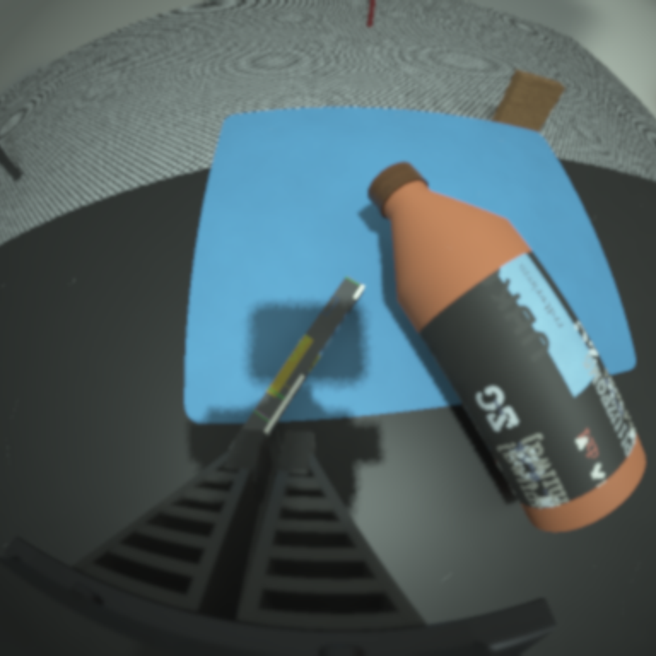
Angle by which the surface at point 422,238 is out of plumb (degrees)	39 deg
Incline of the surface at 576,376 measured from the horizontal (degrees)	6 deg
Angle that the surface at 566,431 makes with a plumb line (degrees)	59 deg
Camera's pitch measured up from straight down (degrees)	18 deg
